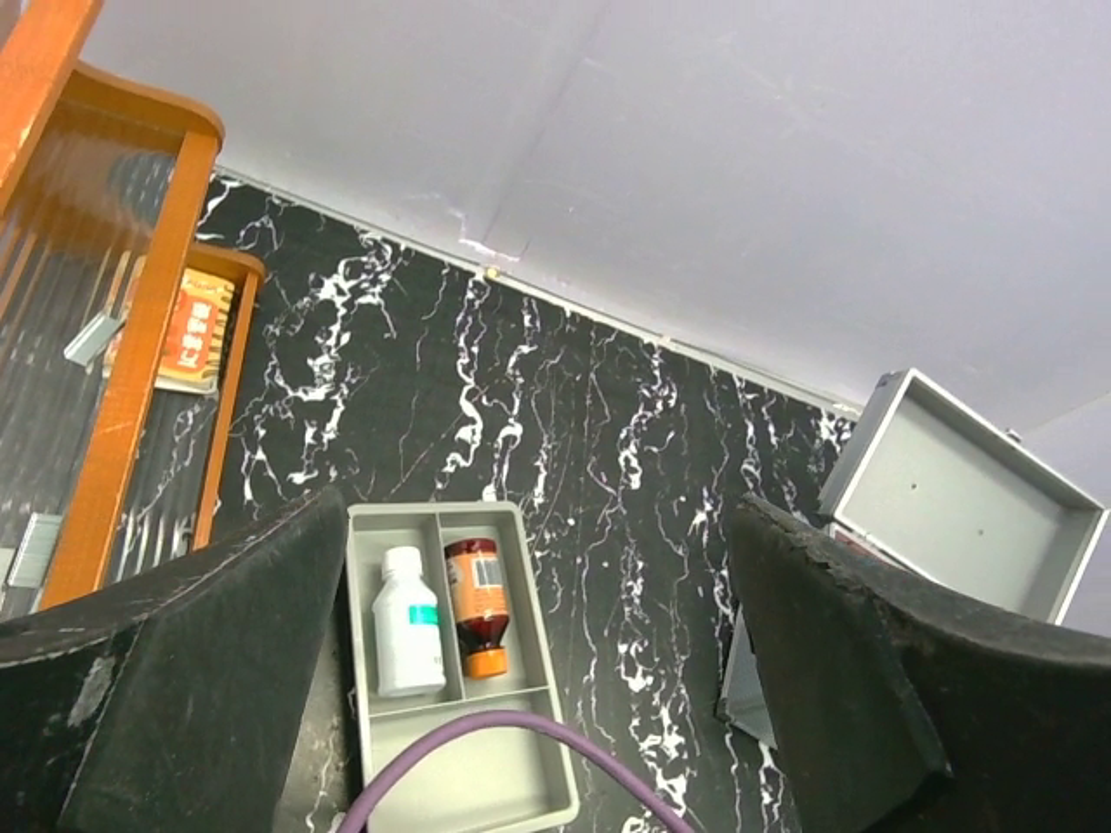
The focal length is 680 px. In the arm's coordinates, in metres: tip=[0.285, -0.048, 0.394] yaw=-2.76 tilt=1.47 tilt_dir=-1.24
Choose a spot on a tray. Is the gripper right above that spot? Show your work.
Tray: pixel (457, 793)
Going straight down, the gripper lands at: (283, 742)
Gap right in the image ≈ 0.120 m
Gap up in the image ≈ -0.025 m
Image right, in the arm's axes = (cos(yaw), sin(yaw)) = (cos(-2.76), sin(-2.76)) = (-0.928, -0.372)
Image up, in the arm's axes = (-sin(yaw), cos(yaw)) = (0.372, -0.928)
Move = gap right × image right + gap up × image up = 0.120 × (-0.928, -0.372) + (-0.025) × (0.372, -0.928) = (-0.121, -0.021) m
Goal = tip + move = (0.285, -0.048) + (-0.121, -0.021) = (0.164, -0.069) m
Length of the move = √((-0.121)² + (-0.021)²) = 0.123 m
Lined up (within 0.02 m)? 0.123 ≥ 0.02, so no
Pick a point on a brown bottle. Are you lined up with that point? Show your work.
Brown bottle: pixel (479, 606)
Going straight down, the gripper lands at: (283, 742)
Gap right in the image ≈ 0.113 m
Gap up in the image ≈ 0.094 m
Image right, in the arm's axes = (cos(yaw), sin(yaw)) = (cos(-2.76), sin(-2.76)) = (-0.928, -0.372)
Image up, in the arm's axes = (-sin(yaw), cos(yaw)) = (0.372, -0.928)
Move = gap right × image right + gap up × image up = 0.113 × (-0.928, -0.372) + 0.094 × (0.372, -0.928) = (-0.070, -0.129) m
Goal = tip + move = (0.285, -0.048) + (-0.070, -0.129) = (0.215, -0.177) m
Length of the move = √((-0.070)² + (-0.129)²) = 0.147 m
Lined up (within 0.02 m)? 0.147 ≥ 0.02, so no
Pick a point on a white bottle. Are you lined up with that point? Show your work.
White bottle: pixel (407, 615)
Going straight down, the gripper lands at: (283, 742)
Gap right in the image ≈ 0.060 m
Gap up in the image ≈ 0.079 m
Image right, in the arm's axes = (cos(yaw), sin(yaw)) = (cos(-2.76), sin(-2.76)) = (-0.928, -0.372)
Image up, in the arm's axes = (-sin(yaw), cos(yaw)) = (0.372, -0.928)
Move = gap right × image right + gap up × image up = 0.060 × (-0.928, -0.372) + 0.079 × (0.372, -0.928) = (-0.026, -0.096) m
Goal = tip + move = (0.285, -0.048) + (-0.026, -0.096) = (0.259, -0.144) m
Length of the move = √((-0.026)² + (-0.096)²) = 0.099 m
Lined up (within 0.02 m)? 0.099 ≥ 0.02, so no
